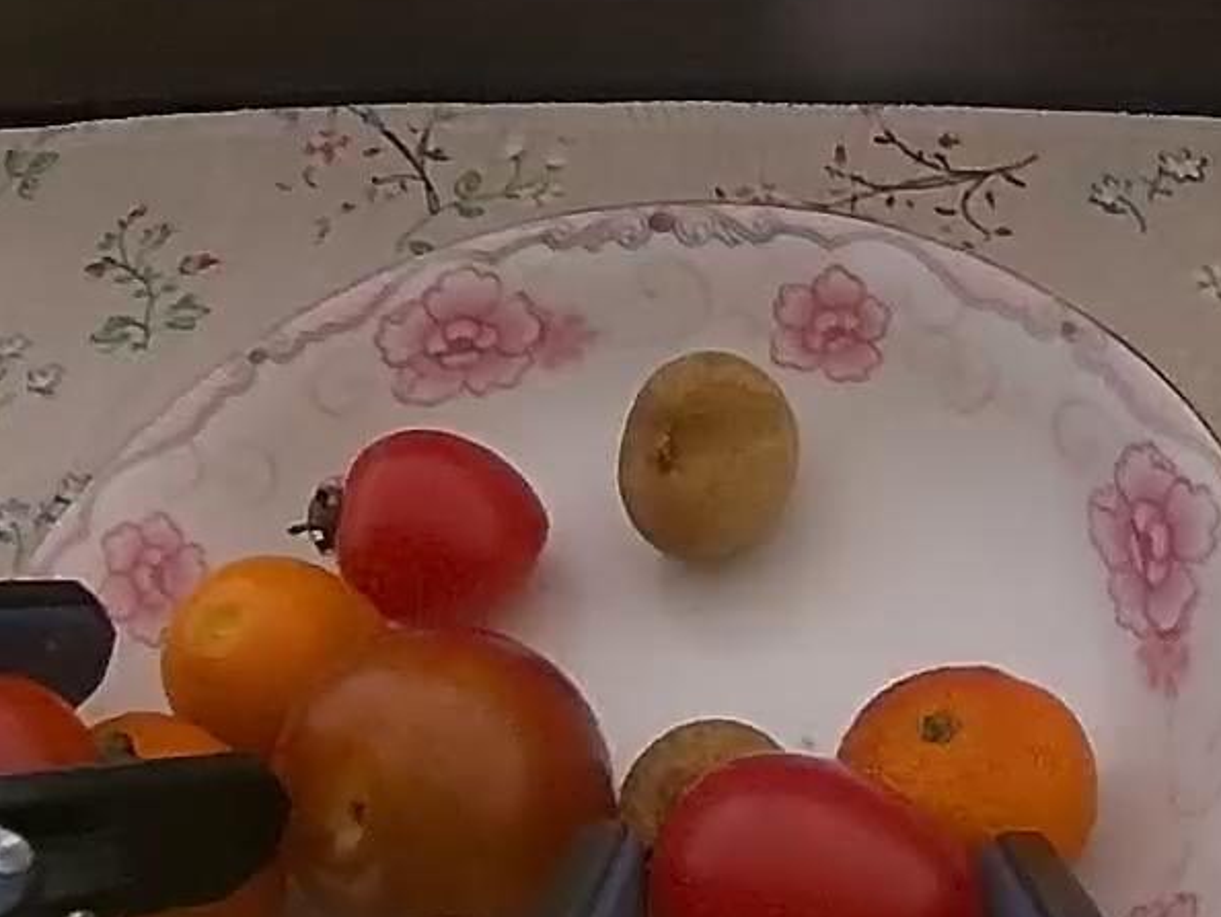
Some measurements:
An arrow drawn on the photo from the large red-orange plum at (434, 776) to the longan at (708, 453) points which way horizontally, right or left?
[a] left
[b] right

[b] right

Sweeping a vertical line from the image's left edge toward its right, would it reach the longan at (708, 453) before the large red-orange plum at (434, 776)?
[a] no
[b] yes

[a] no

